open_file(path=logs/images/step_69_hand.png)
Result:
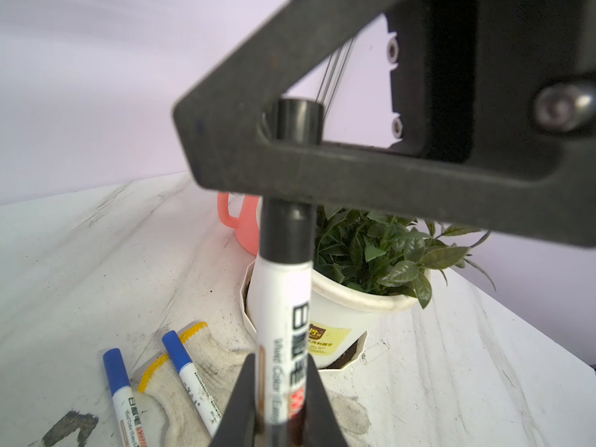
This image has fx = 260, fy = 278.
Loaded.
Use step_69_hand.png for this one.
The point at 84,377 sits 20.5 centimeters from the camera.
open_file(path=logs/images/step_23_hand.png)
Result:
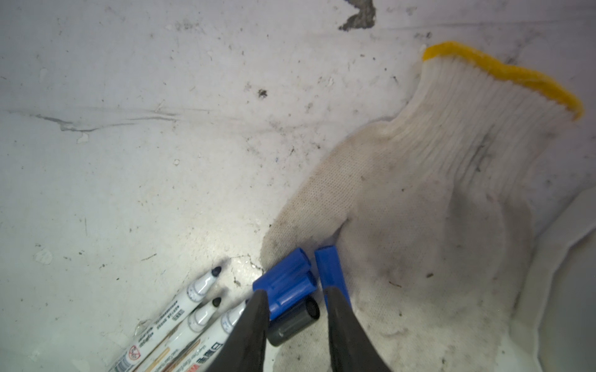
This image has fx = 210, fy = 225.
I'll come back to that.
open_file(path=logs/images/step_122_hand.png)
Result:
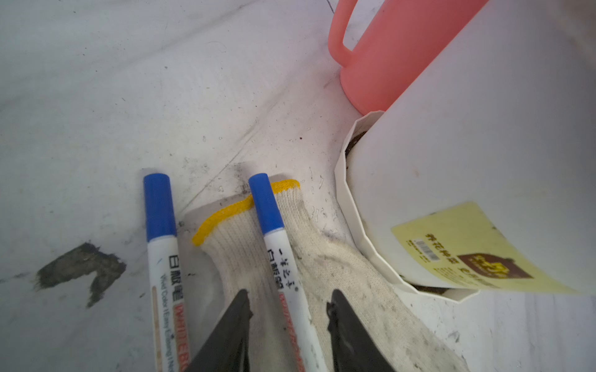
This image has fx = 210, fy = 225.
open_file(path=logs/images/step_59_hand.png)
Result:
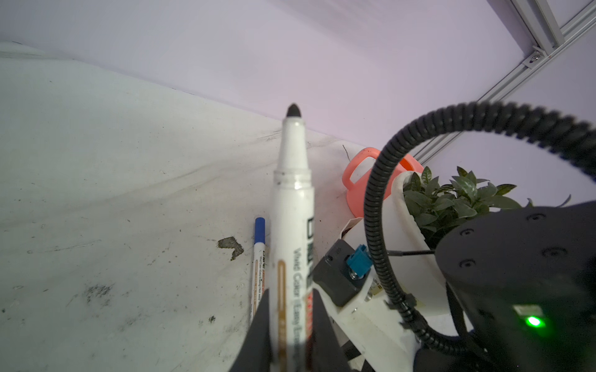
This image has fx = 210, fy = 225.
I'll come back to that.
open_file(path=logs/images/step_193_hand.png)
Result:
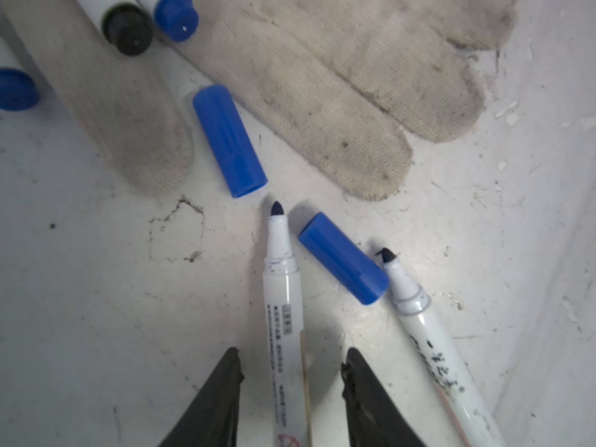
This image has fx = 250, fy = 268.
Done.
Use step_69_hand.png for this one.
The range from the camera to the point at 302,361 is 6.1 centimeters.
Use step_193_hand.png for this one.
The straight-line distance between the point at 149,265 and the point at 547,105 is 17.0 centimeters.
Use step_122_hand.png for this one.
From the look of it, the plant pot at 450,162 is 9.2 centimeters from the camera.
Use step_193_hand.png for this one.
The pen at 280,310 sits 8.8 centimeters from the camera.
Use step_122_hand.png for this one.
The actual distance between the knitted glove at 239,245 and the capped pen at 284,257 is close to 2.7 centimeters.
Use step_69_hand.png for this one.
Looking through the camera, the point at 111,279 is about 27.3 centimeters away.
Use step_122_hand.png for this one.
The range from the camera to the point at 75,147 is 11.9 centimeters.
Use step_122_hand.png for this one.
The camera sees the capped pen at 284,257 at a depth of 11.6 centimeters.
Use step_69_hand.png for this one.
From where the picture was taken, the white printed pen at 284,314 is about 5.7 centimeters away.
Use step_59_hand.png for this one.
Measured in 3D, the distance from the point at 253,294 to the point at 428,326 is 16.3 centimeters.
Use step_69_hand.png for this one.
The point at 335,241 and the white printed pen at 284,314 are 16.3 centimeters apart.
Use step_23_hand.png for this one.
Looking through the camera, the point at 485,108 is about 10.5 centimeters away.
